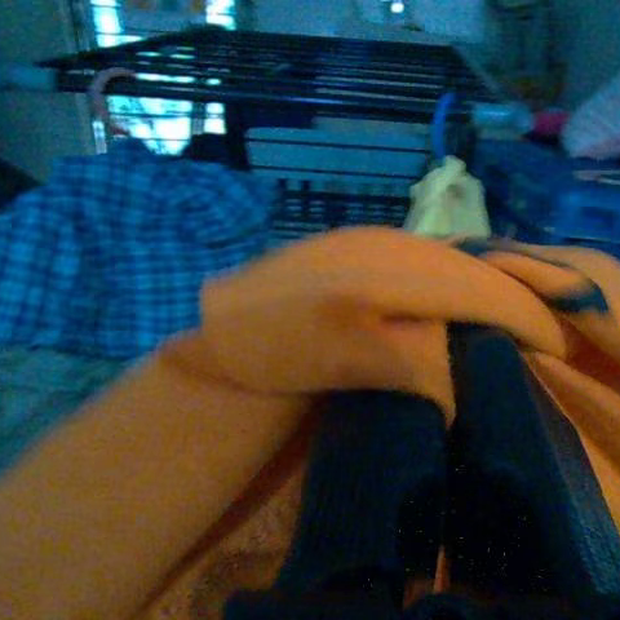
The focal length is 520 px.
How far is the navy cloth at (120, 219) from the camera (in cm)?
53.4
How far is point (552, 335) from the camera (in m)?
0.09
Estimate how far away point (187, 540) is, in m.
0.07
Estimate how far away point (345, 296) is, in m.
0.06
